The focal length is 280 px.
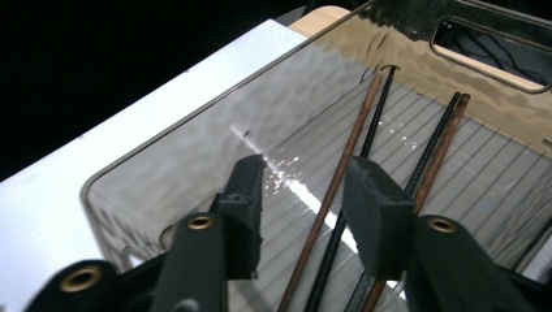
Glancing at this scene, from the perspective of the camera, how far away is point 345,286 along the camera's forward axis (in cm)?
16.8

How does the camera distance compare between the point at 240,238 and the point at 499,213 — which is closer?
the point at 240,238

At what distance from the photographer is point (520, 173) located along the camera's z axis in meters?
0.192

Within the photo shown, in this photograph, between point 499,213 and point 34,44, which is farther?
point 34,44

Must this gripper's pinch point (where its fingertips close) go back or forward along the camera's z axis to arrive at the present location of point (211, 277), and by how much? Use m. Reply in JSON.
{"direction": "back", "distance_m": 0.061}

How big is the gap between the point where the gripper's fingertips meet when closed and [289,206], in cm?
9.4

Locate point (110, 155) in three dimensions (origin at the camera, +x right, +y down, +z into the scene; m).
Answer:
(-0.152, -0.001, 0.258)

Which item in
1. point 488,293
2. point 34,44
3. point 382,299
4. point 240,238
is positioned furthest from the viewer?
point 34,44

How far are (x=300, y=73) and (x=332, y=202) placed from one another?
9.4 centimetres

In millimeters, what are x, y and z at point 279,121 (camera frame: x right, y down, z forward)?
(3, -27, 219)

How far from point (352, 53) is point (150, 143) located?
0.555ft

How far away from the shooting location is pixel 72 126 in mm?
363

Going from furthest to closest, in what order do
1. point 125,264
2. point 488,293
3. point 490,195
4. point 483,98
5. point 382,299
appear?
point 483,98, point 490,195, point 382,299, point 125,264, point 488,293

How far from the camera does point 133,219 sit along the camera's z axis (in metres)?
0.176

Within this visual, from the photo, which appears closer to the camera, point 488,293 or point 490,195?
point 488,293

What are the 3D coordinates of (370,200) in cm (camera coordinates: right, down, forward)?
(2.7, 1.3, 8.0)

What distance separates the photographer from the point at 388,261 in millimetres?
75

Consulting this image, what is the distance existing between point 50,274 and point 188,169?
129mm

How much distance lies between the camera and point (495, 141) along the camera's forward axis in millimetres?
208

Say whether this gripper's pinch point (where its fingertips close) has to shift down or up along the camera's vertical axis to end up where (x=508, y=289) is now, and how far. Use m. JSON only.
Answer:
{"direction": "down", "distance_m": 0.017}

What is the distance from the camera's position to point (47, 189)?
9.67 inches

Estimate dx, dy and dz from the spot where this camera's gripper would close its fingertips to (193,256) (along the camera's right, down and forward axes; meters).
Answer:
(-0.025, 0.014, -0.056)

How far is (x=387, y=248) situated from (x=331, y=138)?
0.161m

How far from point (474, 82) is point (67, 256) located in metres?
0.336

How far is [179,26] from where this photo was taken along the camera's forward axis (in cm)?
49.9

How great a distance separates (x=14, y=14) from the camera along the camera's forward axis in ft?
1.051

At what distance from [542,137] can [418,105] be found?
84 millimetres
